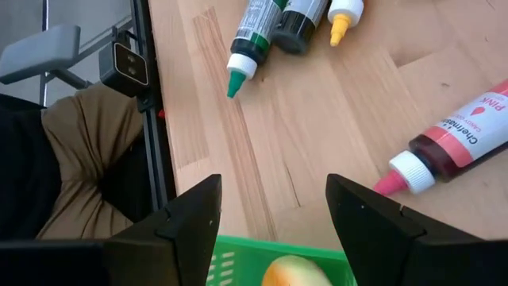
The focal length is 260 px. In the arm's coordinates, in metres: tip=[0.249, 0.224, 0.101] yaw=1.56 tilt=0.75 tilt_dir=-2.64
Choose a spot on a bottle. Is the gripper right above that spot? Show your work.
Bottle: at (468, 137)
Going straight down, the gripper lands at: (323, 199)
Offset right in the picture: about 0.092 m
Offset up in the picture: about 0.031 m
Picture right, in the arm's axes = (cos(yaw), sin(yaw)) = (cos(1.56), sin(1.56)) = (0.011, 1.000)
Picture up, in the arm's axes = (-sin(yaw), cos(yaw)) = (-1.000, 0.011)
Move = offset right * picture right + offset up * picture up = 0.092 * (0.011, 1.000) + 0.031 * (-1.000, 0.011) = (-0.030, 0.092) m
Target = tip + move = (0.249, 0.224) + (-0.030, 0.092) = (0.219, 0.316) m
Length of the move = sqrt((-0.030)^2 + 0.092^2) = 0.097 m
Lined up (within 0.02 m)? 0.097 >= 0.02, so no
